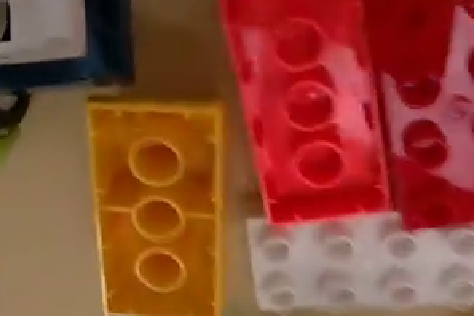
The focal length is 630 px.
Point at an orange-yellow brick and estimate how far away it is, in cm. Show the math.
Pixel: (157, 214)
Edge pixels: (94, 210), (222, 210)
Size in pixels = 222 - 94 = 128 px
Physical size ≈ 3.3 cm
Depth = focal length × physical size / size in pixels = 630 × 3.3 / 128 = 16.2 cm
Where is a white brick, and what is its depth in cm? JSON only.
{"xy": [369, 264], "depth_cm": 17.2}
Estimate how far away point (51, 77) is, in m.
0.144
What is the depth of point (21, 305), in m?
0.205
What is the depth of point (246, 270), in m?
0.189
